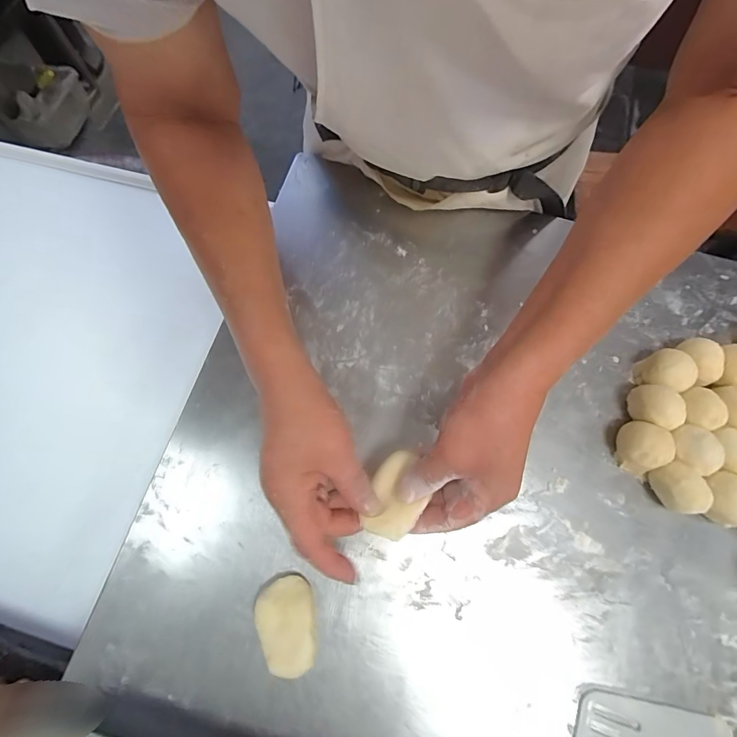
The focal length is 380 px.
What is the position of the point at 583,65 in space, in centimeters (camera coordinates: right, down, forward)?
(12.0, -16.9, 21.3)

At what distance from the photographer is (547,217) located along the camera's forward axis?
1.411 feet

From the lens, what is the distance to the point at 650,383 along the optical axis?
36.4 cm

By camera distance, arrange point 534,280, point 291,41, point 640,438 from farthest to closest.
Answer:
point 534,280 > point 640,438 > point 291,41

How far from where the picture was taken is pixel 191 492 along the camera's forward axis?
1.125 feet

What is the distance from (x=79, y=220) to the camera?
27.75 inches

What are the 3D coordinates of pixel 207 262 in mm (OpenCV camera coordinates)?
(-130, -85, 308)

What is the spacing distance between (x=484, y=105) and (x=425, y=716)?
440mm

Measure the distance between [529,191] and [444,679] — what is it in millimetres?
447

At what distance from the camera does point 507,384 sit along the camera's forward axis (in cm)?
25.2

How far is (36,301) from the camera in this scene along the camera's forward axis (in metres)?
0.653

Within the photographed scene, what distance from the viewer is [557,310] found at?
25.1 cm

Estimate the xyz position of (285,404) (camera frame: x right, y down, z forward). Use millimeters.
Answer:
(-60, 26, 275)

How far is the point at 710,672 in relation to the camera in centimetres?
30.0

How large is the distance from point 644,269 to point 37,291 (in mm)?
852

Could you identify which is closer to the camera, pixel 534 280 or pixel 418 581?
pixel 418 581

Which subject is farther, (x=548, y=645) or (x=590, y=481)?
(x=590, y=481)

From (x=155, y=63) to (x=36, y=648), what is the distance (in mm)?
477

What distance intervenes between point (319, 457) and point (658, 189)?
0.280 meters

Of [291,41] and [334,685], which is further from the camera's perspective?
[334,685]

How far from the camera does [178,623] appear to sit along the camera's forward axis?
1.017 ft

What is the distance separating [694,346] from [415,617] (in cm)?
35.8

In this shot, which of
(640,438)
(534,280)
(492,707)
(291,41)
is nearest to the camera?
(291,41)
